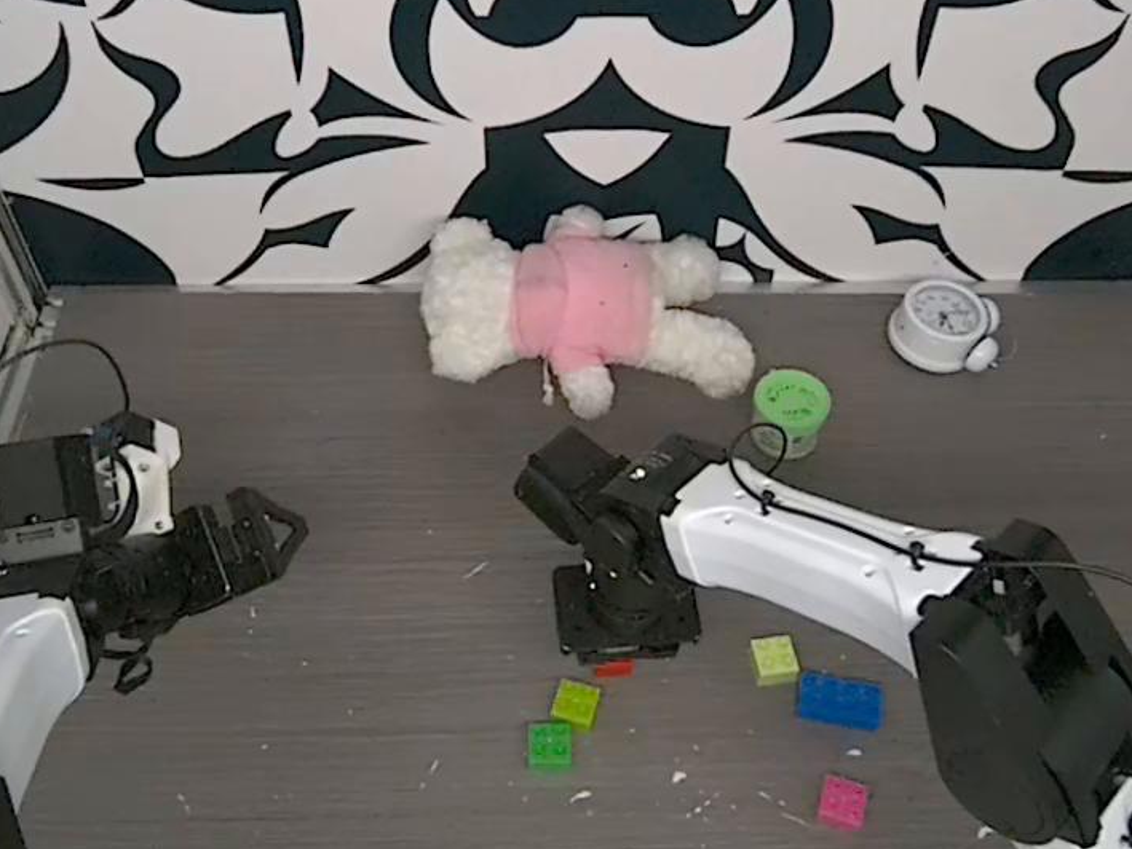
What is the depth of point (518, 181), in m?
1.169
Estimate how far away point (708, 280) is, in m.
1.212
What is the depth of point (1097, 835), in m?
0.575
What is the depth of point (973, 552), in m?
0.583
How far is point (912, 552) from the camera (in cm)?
59.5
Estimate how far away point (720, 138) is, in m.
1.150
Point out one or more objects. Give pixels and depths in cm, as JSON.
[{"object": "green lego brick", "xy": [551, 741], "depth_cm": 90.9}, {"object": "white teddy bear pink shirt", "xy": [581, 300], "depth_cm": 109.9}, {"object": "white alarm clock", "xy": [942, 323], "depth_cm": 116.3}, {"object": "green lidded jar", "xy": [794, 407], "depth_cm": 107.7}, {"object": "pink lego brick", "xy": [847, 801], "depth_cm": 88.0}, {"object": "blue lego brick", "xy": [862, 712], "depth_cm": 92.8}]
